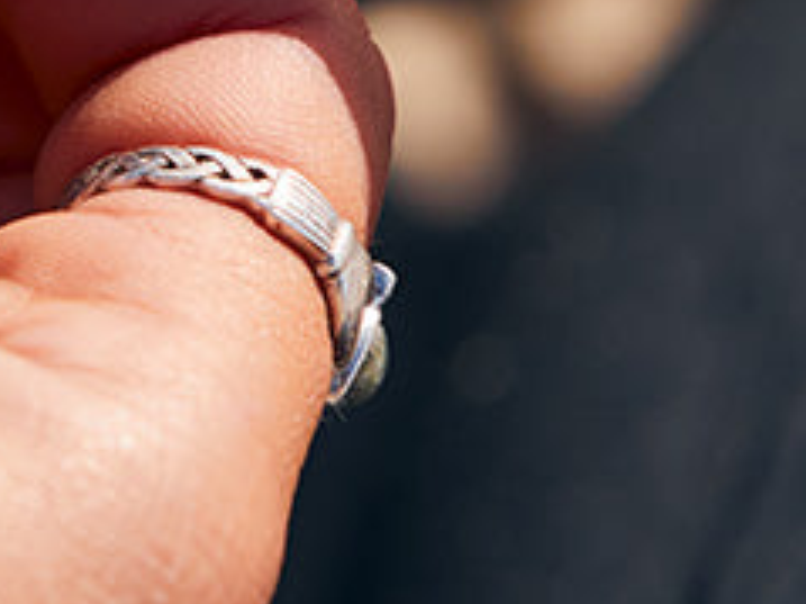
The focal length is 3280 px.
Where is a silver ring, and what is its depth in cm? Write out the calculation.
Pixel: (284, 224)
Edge pixels: (123, 150), (389, 339)
Size in pixels = √((389 − 123)² + (339 − 150)²) = 326 px
True size ≈ 2.1 cm
Distance = focal length × true size ÷ size in pixels = 3280 × 2.1 ÷ 326 = 21.1 cm
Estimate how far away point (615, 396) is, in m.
0.294
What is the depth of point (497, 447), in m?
0.299
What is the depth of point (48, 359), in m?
0.200
